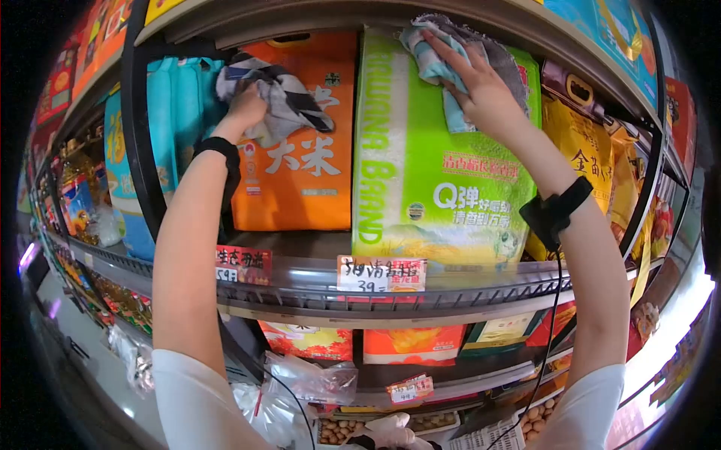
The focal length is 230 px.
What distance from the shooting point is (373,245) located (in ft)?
1.035

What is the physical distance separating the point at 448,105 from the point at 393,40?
0.116 m

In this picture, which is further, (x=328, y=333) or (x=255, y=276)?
(x=328, y=333)

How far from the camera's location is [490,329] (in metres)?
0.523

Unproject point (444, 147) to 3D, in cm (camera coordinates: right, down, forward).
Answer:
(9.7, -9.6, 27.2)

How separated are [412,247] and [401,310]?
0.089m

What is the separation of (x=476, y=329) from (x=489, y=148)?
1.582 ft

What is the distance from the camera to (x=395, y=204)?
0.974 feet

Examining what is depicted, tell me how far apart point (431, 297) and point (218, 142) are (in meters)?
0.337

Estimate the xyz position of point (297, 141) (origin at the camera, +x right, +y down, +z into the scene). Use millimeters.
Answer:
(-123, -143, 372)

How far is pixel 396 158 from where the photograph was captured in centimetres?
28.1

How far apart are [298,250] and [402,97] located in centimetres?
30.8

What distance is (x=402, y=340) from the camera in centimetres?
54.1

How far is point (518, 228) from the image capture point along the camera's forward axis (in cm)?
29.8

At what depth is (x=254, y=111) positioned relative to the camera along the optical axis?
0.902 ft

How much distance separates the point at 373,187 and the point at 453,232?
0.126 metres

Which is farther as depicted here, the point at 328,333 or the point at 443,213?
the point at 328,333

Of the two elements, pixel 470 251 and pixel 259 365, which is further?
pixel 259 365

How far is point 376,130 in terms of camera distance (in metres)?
0.272

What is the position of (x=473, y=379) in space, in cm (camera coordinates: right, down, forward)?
(36.6, 54.7, 60.5)

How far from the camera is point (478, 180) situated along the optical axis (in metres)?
0.283
